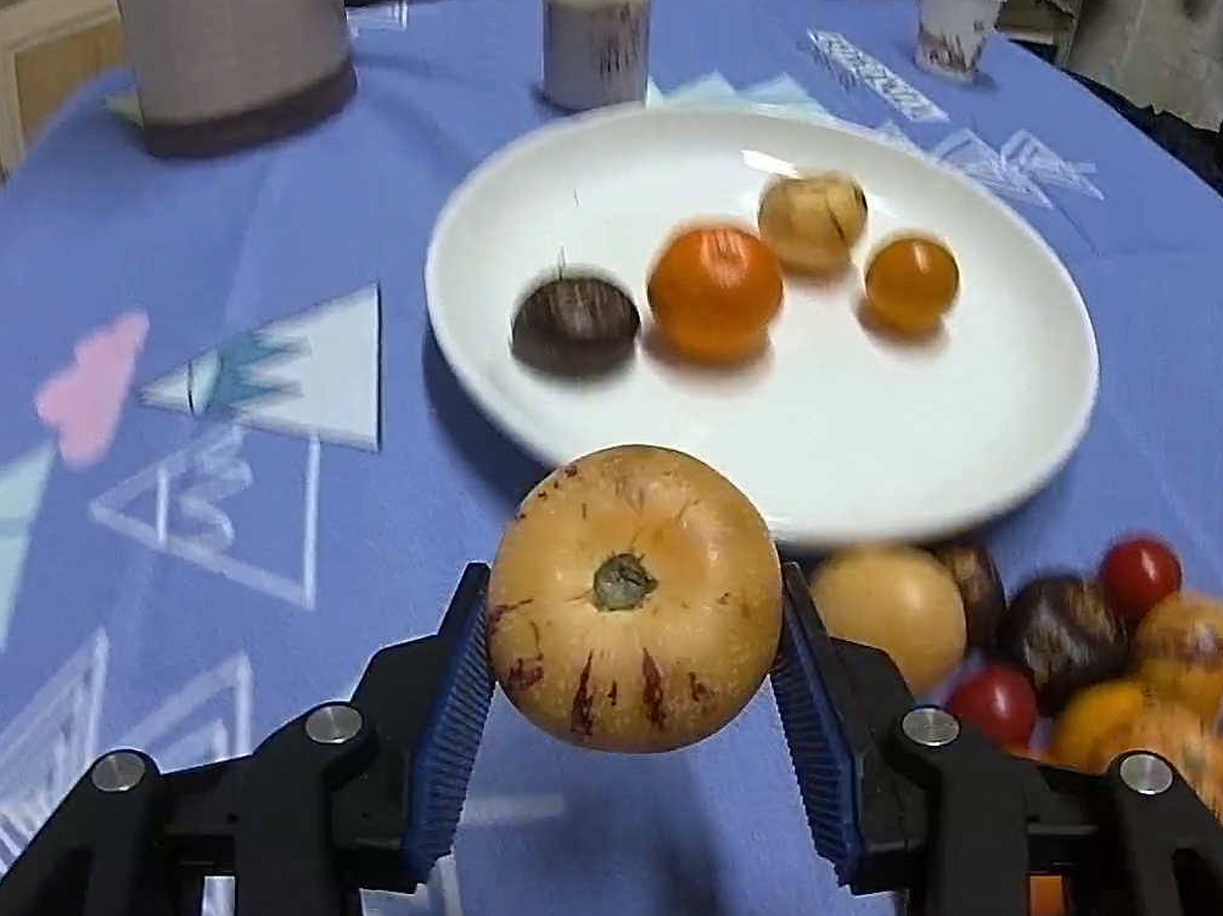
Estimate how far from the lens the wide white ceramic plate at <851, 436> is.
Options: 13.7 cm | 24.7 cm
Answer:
24.7 cm
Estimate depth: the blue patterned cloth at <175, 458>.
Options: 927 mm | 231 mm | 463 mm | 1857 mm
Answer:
231 mm
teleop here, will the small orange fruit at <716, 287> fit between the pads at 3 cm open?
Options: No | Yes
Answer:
No
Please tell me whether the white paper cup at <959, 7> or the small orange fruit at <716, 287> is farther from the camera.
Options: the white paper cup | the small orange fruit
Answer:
the white paper cup
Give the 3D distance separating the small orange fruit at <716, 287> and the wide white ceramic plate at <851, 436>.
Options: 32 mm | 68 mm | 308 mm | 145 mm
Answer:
68 mm
